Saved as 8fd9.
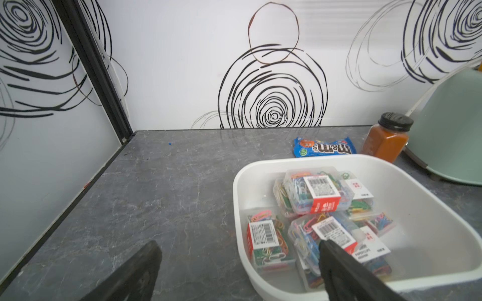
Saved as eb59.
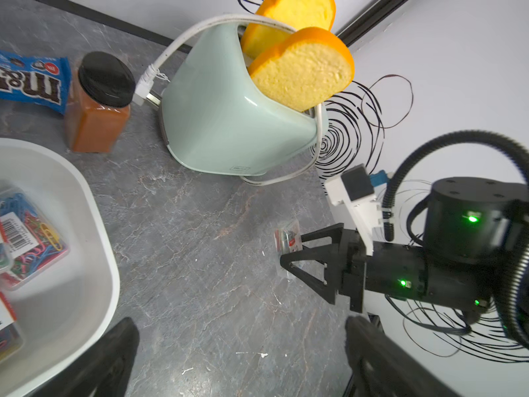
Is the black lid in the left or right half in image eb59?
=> left
